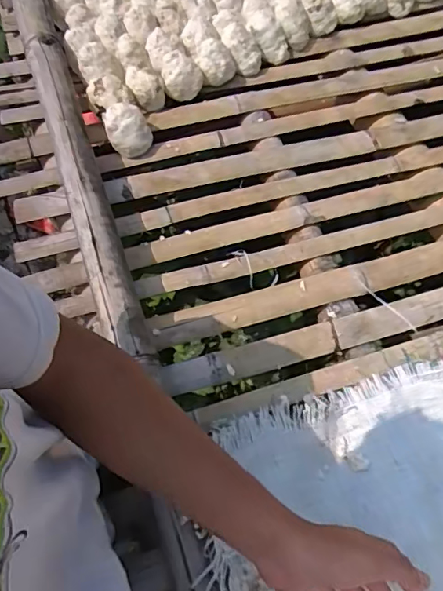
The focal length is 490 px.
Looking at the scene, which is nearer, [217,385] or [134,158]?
[217,385]

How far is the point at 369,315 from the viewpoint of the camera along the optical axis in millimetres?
716

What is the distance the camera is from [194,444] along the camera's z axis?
1.385 feet

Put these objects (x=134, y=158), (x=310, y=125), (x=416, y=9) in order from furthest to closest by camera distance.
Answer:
(x=416, y=9)
(x=310, y=125)
(x=134, y=158)

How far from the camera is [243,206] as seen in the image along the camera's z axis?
778 mm

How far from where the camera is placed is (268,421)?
23.99 inches

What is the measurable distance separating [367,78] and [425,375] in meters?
0.576

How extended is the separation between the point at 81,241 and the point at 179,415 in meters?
0.323

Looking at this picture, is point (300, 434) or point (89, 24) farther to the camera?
point (89, 24)

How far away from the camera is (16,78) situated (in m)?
0.835

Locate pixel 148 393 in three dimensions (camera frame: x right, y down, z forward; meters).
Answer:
(-0.060, 0.079, 0.408)

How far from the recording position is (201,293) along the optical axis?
0.717m

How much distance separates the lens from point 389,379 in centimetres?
67.0

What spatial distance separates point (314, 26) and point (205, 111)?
292 mm

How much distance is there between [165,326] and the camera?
68.0 cm

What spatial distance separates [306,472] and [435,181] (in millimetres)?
520

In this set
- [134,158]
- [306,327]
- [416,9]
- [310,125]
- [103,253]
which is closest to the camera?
[103,253]

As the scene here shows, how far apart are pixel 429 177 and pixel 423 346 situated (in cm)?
29.8

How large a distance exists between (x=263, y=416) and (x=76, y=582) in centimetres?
29.0

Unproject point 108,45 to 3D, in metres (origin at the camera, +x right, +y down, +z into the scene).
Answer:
(-0.199, -0.439, 0.818)

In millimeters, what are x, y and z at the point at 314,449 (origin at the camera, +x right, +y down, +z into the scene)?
(110, 183, 626)

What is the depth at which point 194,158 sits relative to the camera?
2.645ft

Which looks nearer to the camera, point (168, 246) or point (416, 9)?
point (168, 246)
